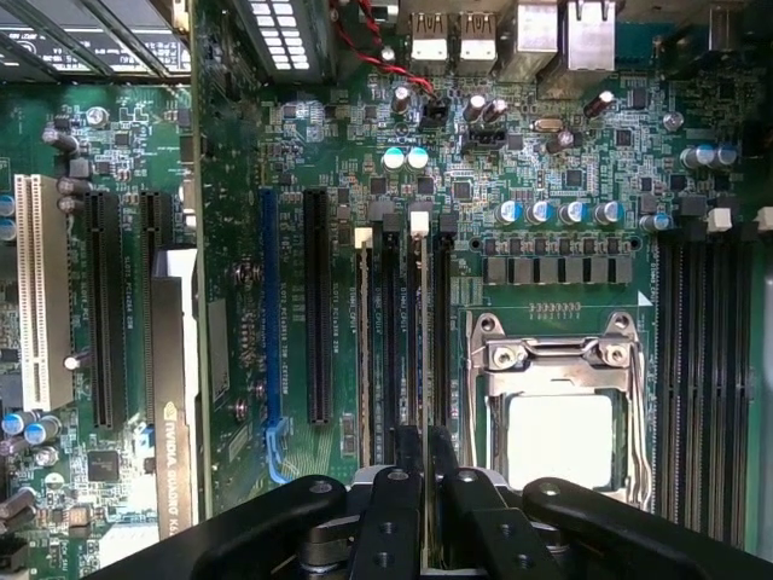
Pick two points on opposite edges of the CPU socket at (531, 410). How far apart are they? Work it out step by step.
True span ~ 7.2 cm
Endpoints: (470, 411), (644, 410)
Apparent span = sqrt((644 - 470)**2 + (411 - 410)**2) = 174 px
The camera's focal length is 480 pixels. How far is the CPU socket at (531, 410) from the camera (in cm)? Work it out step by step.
Distance from the camera = focal length * true span / apparent span = 480 * 7.2 / 174 = 19.9 cm
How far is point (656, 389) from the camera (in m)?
0.197
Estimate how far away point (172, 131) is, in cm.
18.4
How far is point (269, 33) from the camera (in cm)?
14.5
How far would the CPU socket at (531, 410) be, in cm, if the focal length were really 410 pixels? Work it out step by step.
Distance from the camera = focal length * true span / apparent span = 410 * 7.2 / 174 = 17.0 cm
